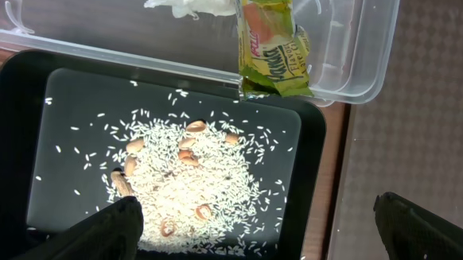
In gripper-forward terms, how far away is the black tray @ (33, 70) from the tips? 13.8 cm
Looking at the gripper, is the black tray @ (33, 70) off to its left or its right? left
